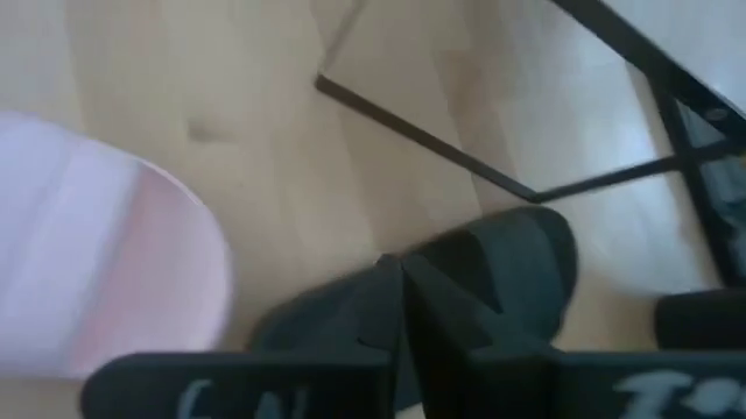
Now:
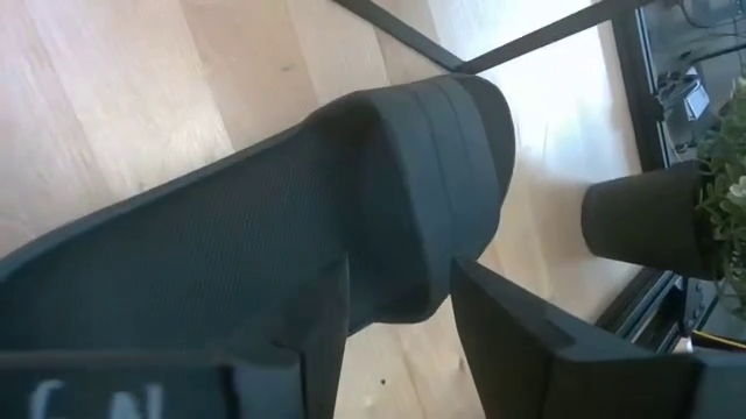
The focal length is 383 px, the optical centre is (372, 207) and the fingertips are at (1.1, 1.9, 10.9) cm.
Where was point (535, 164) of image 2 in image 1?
[603, 276]
